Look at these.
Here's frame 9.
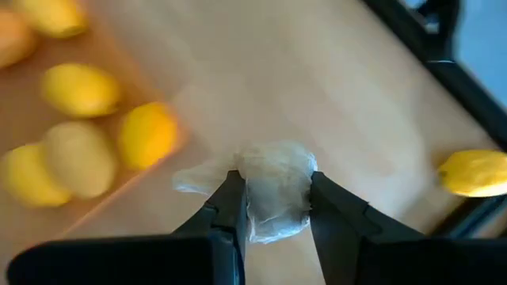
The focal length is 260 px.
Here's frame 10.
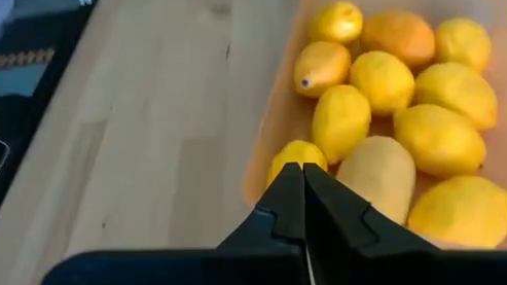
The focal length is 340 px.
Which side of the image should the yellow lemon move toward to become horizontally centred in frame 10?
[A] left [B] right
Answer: A
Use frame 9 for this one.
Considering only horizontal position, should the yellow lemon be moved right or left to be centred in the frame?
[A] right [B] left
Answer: A
